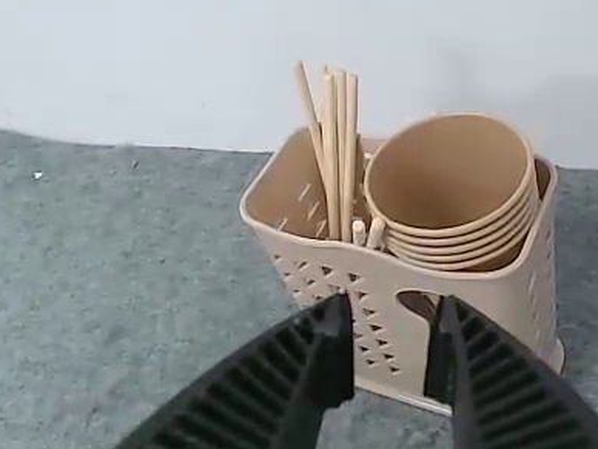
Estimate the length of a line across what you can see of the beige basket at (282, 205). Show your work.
Actual size ≈ 14.0 cm
Edges: (272, 258), (554, 293)
Apparent size = √((554 − 272)² + (293 − 258)²) = 284 px
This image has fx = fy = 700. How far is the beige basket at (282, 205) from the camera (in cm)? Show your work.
Distance from the camera = focal length × actual size / apparent size = 700 × 14.0 / 284 = 34.5 cm
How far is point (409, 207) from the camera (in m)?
0.345
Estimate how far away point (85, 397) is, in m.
0.481
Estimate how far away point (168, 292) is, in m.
0.522
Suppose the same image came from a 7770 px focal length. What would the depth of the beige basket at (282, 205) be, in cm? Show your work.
Distance from the camera = focal length × actual size / apparent size = 7770 × 14.0 / 284 = 383.0 cm
